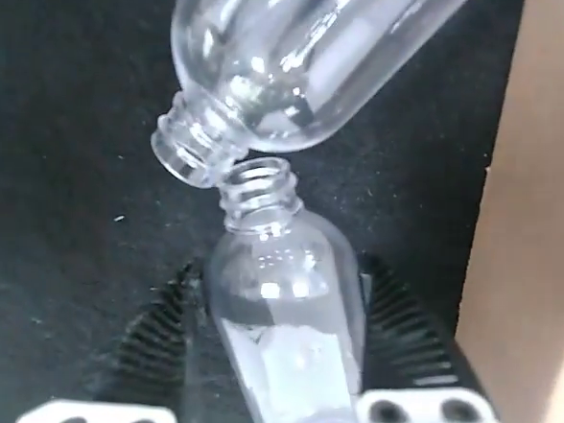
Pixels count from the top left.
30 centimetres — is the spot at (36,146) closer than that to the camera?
yes
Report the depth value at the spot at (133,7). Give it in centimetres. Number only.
11.0
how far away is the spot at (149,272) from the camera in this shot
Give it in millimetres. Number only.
146
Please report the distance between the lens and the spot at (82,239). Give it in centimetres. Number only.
14.1
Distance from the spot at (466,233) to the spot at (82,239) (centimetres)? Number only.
12.1
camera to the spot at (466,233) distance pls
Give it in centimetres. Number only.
13.5
